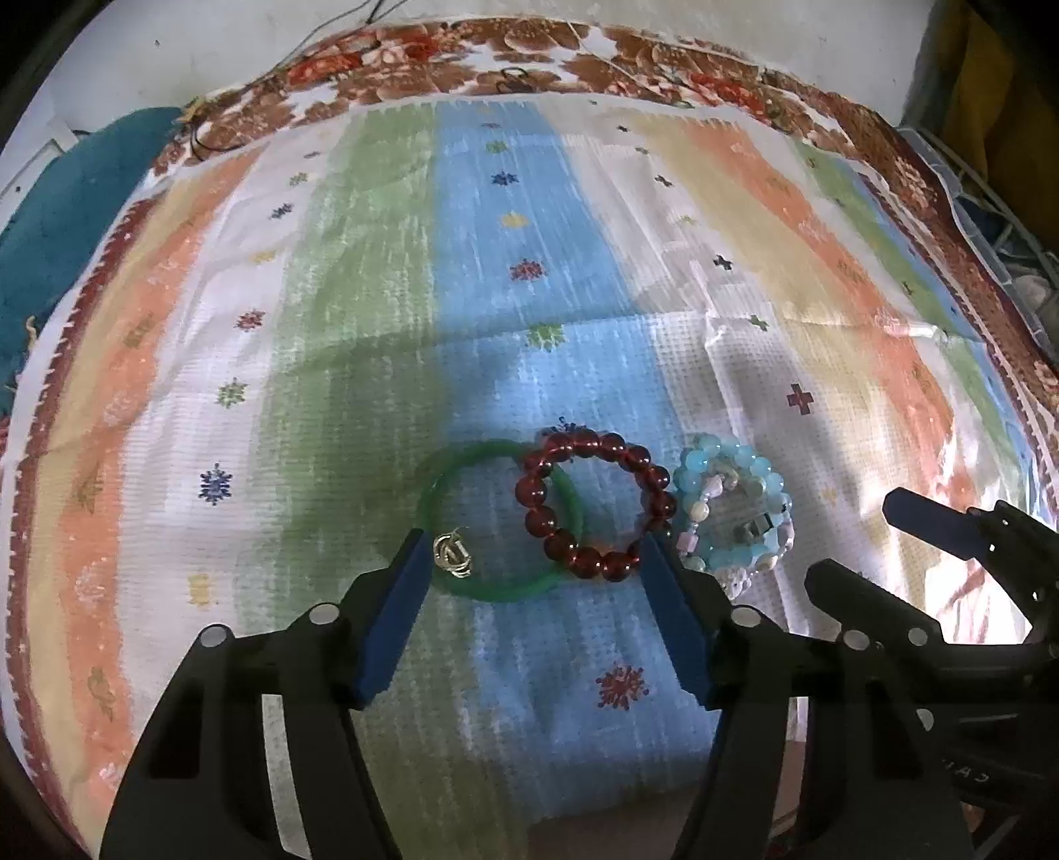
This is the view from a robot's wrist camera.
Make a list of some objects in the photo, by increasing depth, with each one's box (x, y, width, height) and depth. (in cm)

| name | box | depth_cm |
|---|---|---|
| dark red bead bracelet | [515, 427, 162, 154] | 15.8 |
| green bangle | [416, 439, 168, 164] | 17.2 |
| light blue bead bracelet | [675, 433, 119, 166] | 18.5 |

